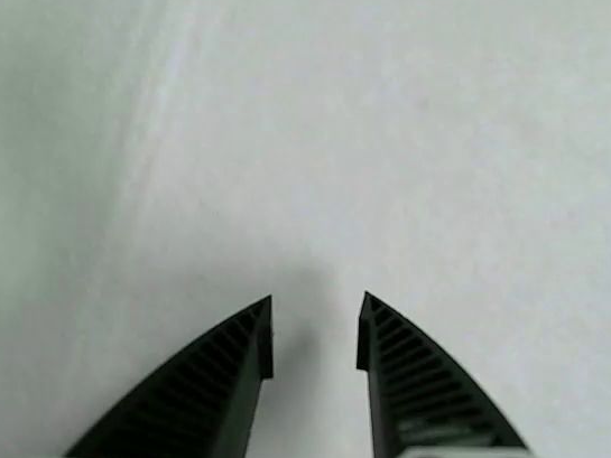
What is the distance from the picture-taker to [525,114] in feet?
0.53

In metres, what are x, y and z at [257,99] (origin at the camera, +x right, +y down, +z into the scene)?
(-0.016, -0.043, 0.169)

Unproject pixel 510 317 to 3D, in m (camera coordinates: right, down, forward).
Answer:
(0.062, 0.027, 0.152)

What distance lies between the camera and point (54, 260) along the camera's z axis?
0.16m

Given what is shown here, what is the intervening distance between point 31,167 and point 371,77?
4.58 inches

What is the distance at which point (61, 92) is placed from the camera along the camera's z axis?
0.567ft

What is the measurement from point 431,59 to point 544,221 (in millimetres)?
63

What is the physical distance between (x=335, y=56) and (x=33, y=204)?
111 mm

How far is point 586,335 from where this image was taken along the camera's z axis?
15.0 centimetres

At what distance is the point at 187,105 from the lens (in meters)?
0.17

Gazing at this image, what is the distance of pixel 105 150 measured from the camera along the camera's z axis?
0.17 metres

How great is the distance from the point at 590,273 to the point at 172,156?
0.14 m

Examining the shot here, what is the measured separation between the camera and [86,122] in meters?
0.17

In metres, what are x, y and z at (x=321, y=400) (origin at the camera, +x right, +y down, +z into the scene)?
(0.005, 0.052, 0.153)

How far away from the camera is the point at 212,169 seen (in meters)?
0.17

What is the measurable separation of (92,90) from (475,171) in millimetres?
129

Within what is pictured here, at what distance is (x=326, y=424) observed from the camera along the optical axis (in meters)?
0.15

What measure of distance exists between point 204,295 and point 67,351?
0.05 metres
